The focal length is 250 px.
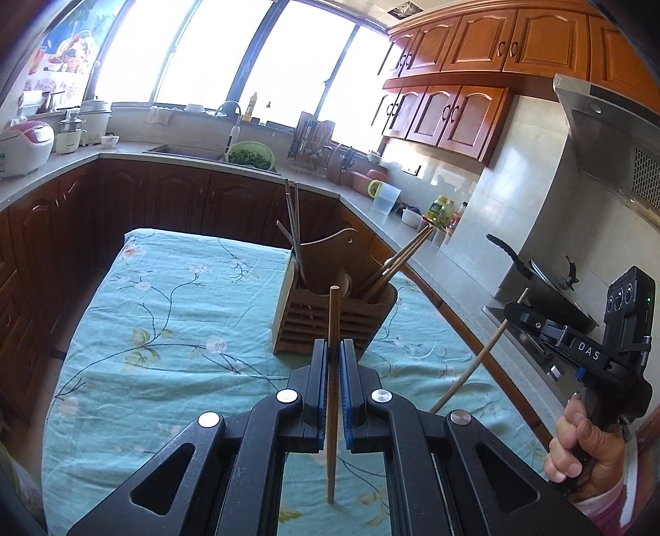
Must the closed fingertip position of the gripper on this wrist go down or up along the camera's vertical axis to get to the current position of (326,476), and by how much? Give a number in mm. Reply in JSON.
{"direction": "down", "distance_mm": 195}

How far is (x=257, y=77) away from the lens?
1.51m

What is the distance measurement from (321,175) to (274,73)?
3.316 ft

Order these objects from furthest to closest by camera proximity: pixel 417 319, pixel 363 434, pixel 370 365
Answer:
pixel 417 319, pixel 370 365, pixel 363 434

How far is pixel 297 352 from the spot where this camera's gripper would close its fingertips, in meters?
0.28

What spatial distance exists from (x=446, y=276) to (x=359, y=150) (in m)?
1.72

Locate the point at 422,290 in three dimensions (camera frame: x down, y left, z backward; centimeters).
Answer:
(3.1, -30.3, -83.5)

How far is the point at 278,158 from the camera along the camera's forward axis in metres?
1.75

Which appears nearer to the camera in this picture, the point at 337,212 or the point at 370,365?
the point at 370,365

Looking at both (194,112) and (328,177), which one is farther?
(328,177)

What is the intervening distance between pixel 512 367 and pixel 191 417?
65.8 centimetres

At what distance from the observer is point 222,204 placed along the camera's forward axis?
4.296 ft

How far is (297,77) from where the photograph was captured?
5.301ft

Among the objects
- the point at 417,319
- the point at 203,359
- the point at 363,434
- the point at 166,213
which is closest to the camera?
the point at 363,434

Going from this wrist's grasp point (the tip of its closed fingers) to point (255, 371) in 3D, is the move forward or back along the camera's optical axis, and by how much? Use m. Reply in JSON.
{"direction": "forward", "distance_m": 0.206}

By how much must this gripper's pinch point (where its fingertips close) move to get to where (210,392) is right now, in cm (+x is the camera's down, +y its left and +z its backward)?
(10.7, 15.6, -14.7)

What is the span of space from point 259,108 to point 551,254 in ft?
7.32

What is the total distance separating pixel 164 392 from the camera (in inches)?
9.59

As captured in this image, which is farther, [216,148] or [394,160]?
[394,160]

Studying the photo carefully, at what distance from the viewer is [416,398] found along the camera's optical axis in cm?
40.7

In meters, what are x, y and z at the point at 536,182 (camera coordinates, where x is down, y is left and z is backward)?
(-0.415, -0.854, -0.758)

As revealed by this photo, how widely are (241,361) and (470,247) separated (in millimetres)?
1135

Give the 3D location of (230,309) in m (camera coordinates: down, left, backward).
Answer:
(0.048, 0.180, -0.423)

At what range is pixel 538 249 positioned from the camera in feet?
2.80

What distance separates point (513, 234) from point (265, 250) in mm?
989

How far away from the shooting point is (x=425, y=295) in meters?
0.81

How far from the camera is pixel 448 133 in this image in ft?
3.84
